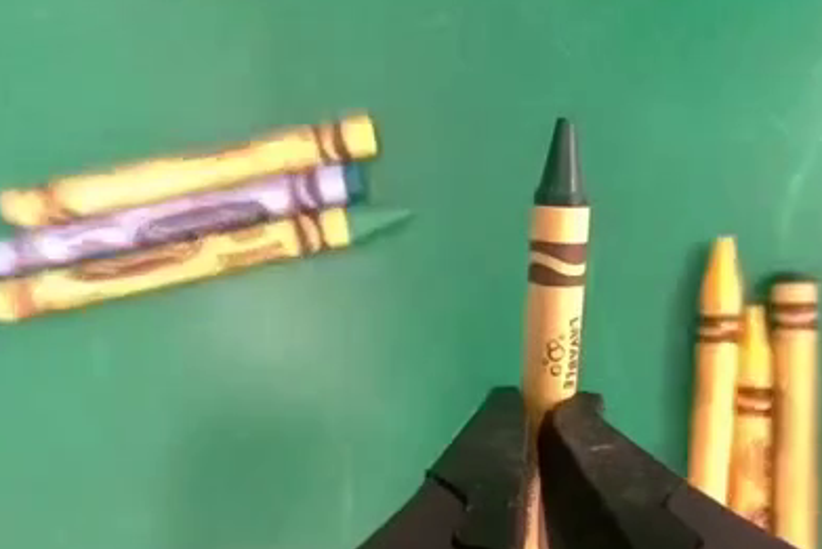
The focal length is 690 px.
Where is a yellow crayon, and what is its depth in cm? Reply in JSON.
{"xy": [291, 150], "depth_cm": 14.8}
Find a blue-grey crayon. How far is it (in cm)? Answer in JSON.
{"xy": [272, 198], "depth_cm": 14.7}
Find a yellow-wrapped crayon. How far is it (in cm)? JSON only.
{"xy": [72, 287], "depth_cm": 14.3}
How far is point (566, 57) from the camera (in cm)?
16.1
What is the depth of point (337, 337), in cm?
15.2
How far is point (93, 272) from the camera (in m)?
0.144
